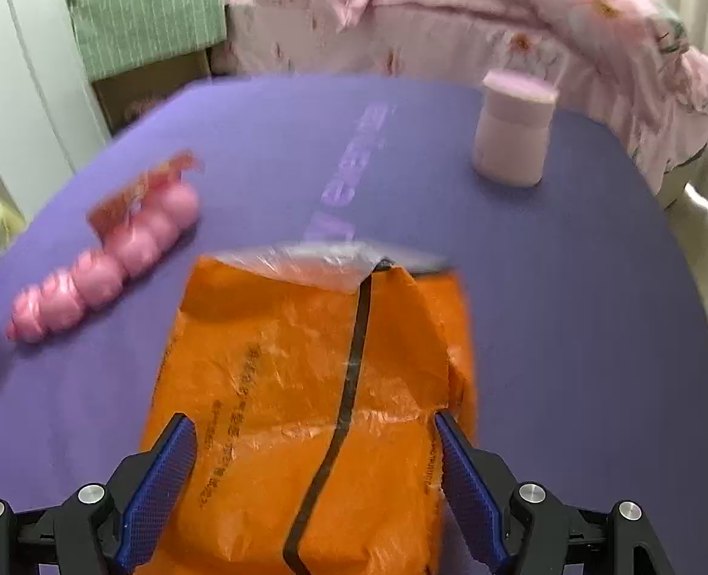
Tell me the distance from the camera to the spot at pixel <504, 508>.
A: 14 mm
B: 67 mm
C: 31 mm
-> B
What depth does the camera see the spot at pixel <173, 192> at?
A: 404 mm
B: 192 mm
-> B
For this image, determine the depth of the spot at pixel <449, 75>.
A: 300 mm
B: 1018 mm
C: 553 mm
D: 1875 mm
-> C
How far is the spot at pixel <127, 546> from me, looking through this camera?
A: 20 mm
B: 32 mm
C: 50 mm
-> C
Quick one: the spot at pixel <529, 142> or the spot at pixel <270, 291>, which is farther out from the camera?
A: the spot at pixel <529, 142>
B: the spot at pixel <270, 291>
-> A
